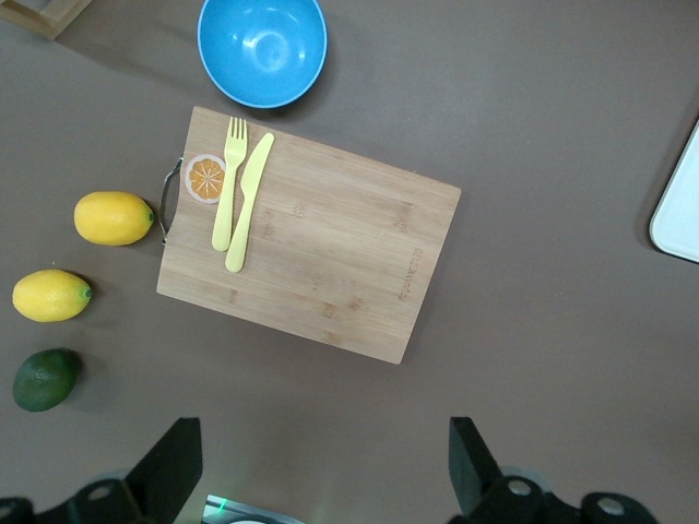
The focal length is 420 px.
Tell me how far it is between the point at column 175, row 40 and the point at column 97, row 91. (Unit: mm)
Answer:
about 113 mm
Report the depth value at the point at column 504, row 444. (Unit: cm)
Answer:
about 58.8 cm
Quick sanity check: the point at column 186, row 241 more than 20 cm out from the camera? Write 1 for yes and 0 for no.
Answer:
1
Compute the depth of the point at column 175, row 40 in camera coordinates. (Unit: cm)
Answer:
about 48.9 cm
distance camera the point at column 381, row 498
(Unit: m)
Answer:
about 0.612 m
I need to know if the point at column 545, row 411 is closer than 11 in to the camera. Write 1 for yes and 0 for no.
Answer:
0
